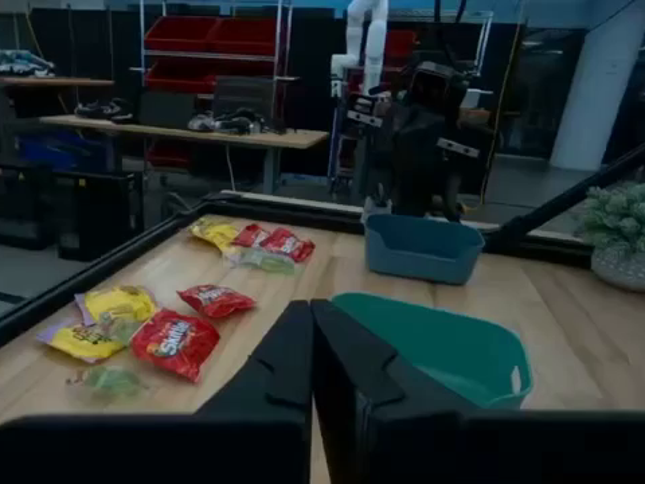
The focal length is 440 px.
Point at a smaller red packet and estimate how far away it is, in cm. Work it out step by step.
Position in the image: (215, 301)
Opposite edges: (186, 301), (254, 301)
Size in pixels = 254 - 186 = 68 px
Physical size ≈ 7.5 cm
Distance = focal length · physical size / size in pixels = 440 · 7.5 / 68 = 48.5 cm
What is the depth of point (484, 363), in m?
0.362
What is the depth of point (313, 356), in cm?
8.0
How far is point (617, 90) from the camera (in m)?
4.058
